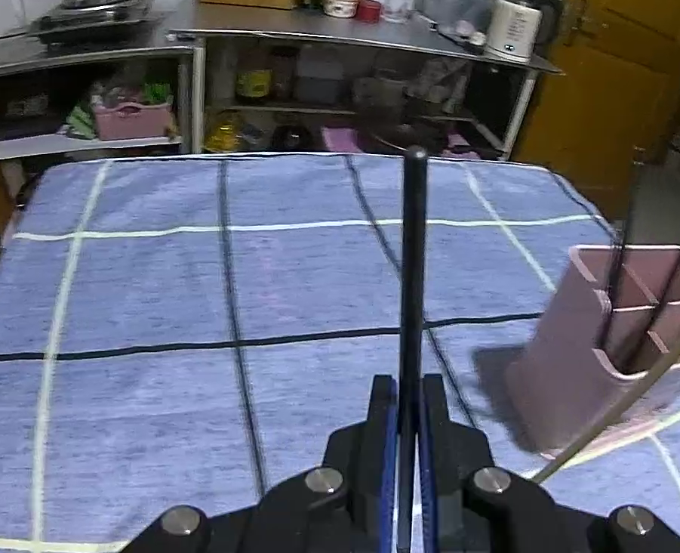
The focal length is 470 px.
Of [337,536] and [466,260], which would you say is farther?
[466,260]

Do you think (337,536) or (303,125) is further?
(303,125)

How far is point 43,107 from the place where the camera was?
43.13 inches

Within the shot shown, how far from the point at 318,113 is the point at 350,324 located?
1.285 meters

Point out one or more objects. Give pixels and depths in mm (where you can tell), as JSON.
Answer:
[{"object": "pink divided utensil holder", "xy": [614, 347]}, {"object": "table stand steel shelves", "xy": [349, 32], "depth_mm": 1167}, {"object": "blue checked tablecloth", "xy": [170, 324], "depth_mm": 372}, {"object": "black chopstick", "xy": [413, 262]}, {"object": "kettle", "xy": [517, 22], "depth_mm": 1147}]

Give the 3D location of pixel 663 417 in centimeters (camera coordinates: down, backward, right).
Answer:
(13.7, -34.6, 29.9)

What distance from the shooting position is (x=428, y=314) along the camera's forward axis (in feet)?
1.366

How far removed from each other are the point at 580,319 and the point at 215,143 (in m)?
1.395

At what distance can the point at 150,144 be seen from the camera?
3.821ft

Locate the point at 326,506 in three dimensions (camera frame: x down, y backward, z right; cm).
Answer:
(4.1, -7.7, -0.3)

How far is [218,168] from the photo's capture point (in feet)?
1.815

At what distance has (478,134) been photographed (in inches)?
63.99

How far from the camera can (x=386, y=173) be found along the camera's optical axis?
0.586 meters

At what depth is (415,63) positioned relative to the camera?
156.5 cm

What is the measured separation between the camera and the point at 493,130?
1.570 metres

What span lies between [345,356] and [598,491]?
0.764 ft

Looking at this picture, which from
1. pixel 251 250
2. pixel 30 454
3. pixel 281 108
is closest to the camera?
pixel 30 454

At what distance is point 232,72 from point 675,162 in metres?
3.301
